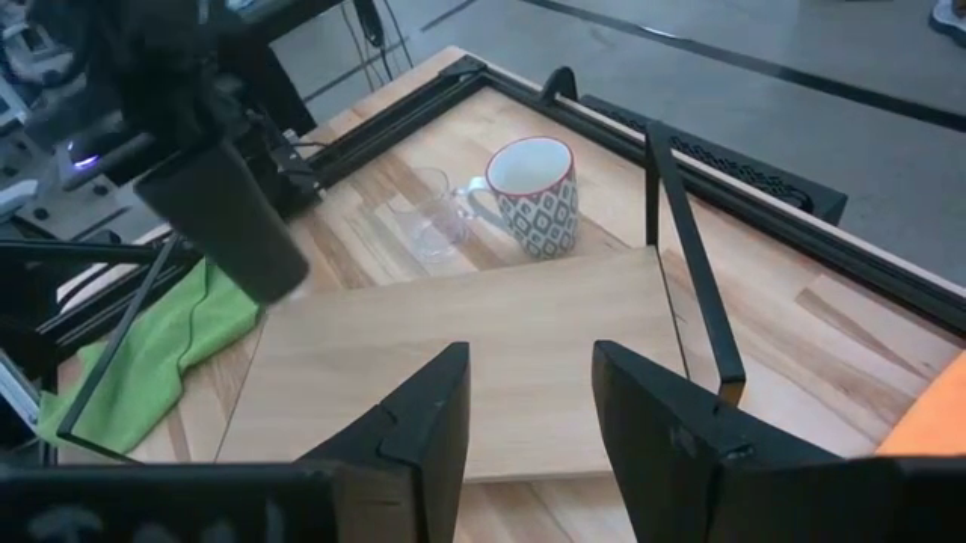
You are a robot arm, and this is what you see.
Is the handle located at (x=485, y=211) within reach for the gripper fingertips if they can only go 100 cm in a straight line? Yes.
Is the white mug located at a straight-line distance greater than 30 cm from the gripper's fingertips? Yes.
